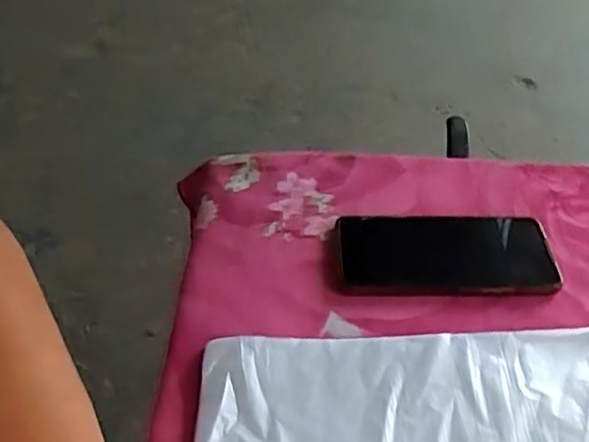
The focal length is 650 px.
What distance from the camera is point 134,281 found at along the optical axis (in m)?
1.244

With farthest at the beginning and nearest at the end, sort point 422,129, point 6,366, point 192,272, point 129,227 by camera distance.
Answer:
1. point 422,129
2. point 129,227
3. point 192,272
4. point 6,366

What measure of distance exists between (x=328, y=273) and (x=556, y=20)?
1464 millimetres

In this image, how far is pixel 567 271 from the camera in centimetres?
48.2

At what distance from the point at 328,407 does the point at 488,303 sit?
144 mm

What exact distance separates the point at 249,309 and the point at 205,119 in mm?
1157

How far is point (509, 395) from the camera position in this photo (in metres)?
0.400

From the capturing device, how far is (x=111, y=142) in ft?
4.727

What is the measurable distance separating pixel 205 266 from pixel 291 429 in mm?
153

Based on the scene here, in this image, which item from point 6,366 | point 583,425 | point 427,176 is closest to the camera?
point 6,366

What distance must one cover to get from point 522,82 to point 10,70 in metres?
1.251

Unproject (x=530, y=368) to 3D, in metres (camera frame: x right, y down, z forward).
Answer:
(0.152, 0.095, 0.412)

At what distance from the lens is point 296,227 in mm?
522

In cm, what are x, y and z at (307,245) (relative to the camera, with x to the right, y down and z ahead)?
(1.0, 1.9, 50.8)

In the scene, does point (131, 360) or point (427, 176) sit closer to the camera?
point (427, 176)

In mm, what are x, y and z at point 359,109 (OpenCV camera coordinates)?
(162, -278, 1622)

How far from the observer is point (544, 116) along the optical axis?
1719 millimetres

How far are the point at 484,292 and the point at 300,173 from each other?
18.9 centimetres

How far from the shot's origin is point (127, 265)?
1288 mm

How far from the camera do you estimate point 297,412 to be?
39.6 cm

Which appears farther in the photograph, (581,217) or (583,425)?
(581,217)

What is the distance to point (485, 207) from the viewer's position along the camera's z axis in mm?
528

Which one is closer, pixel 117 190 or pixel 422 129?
pixel 117 190
